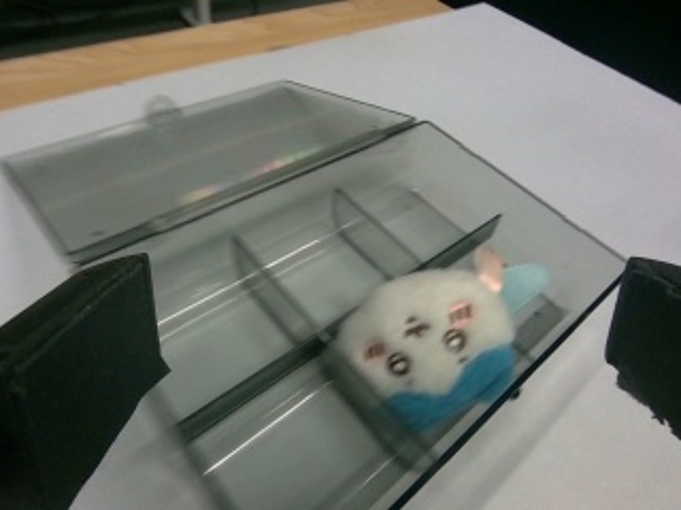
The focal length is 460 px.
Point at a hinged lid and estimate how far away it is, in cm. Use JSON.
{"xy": [196, 160], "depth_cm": 26.3}
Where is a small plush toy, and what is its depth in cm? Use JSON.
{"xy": [435, 343], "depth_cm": 15.9}
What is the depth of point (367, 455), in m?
0.169
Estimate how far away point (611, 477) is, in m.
0.178
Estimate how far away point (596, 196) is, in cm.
30.1
